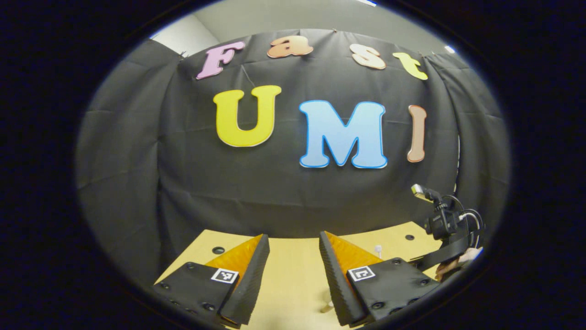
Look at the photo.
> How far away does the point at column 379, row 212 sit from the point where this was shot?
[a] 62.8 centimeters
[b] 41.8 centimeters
a
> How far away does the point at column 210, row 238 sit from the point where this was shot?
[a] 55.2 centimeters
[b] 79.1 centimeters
a
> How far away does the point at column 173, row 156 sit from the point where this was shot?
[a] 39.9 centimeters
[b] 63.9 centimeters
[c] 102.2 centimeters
b
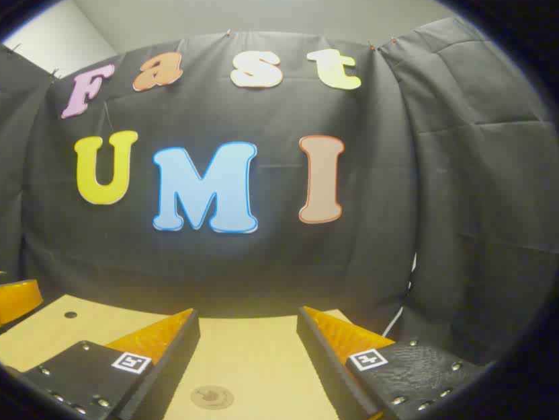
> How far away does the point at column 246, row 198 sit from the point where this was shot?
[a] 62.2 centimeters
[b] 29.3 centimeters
a
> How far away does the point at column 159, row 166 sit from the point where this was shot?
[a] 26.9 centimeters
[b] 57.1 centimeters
b
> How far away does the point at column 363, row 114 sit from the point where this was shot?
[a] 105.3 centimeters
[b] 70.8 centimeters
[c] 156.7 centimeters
b
